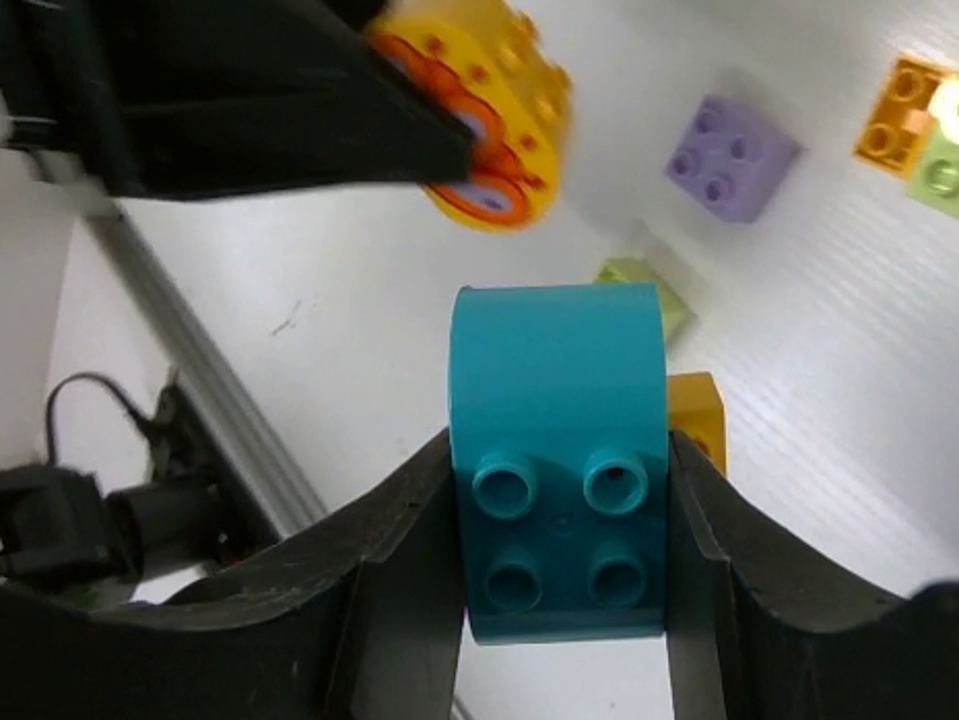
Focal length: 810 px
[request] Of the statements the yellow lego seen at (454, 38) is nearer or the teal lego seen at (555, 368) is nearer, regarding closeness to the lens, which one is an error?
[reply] the yellow lego is nearer
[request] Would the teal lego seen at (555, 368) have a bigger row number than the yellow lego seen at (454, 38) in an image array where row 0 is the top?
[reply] yes
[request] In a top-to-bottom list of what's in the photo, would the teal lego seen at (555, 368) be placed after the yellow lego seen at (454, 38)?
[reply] yes
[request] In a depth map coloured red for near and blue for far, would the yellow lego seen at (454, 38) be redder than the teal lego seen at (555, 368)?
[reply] no
